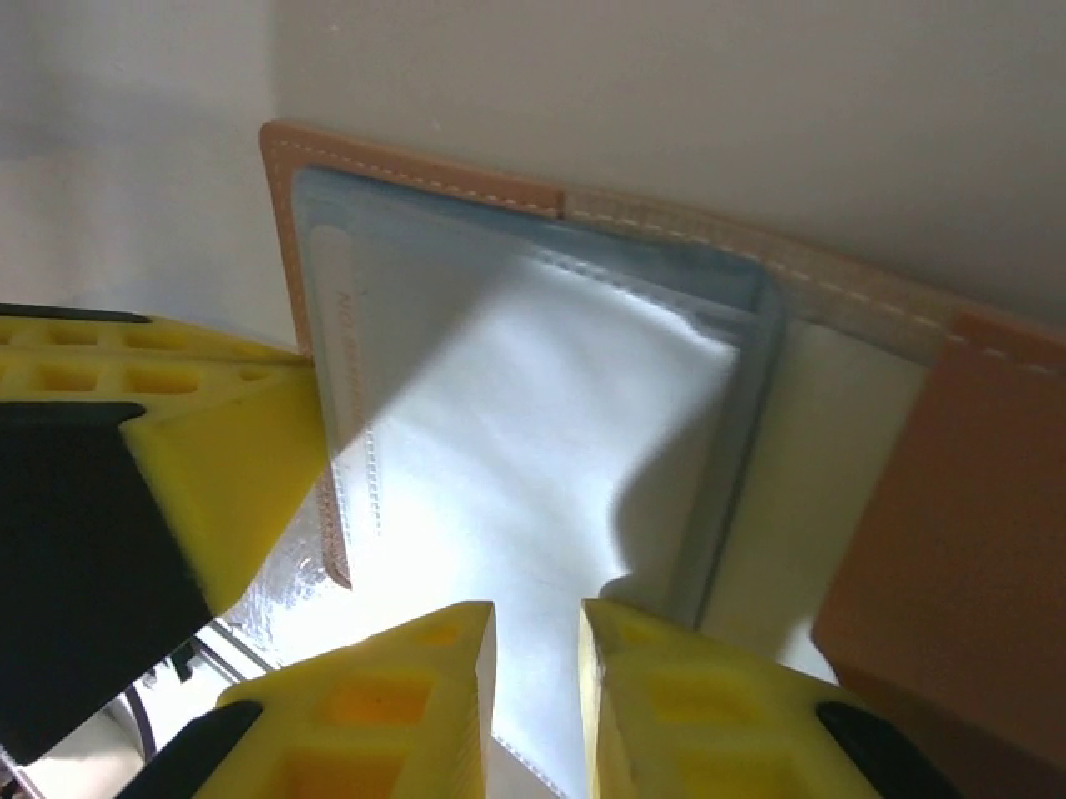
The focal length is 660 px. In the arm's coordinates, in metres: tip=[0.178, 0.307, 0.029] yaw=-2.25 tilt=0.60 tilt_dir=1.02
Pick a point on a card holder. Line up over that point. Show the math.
Card holder: at (933, 551)
Where the gripper would land: (576, 588)
Offset right in the picture ≈ 0.041 m
Offset up in the picture ≈ 0.028 m
Picture right, in the arm's axes = (cos(yaw), sin(yaw)) = (cos(-2.25), sin(-2.25)) = (-0.628, -0.778)
Picture up, in the arm's axes = (-sin(yaw), cos(yaw)) = (0.778, -0.628)
Move = offset right · picture right + offset up · picture up = 0.041 · (-0.628, -0.778) + 0.028 · (0.778, -0.628) = (-0.004, -0.049) m
New position = tip + move = (0.178, 0.307) + (-0.004, -0.049) = (0.174, 0.258) m
Distance to move = √((-0.004)² + (-0.049)²) = 0.049 m
Lined up before the move (within 0.02 m)? 0.049 ≥ 0.02, so no
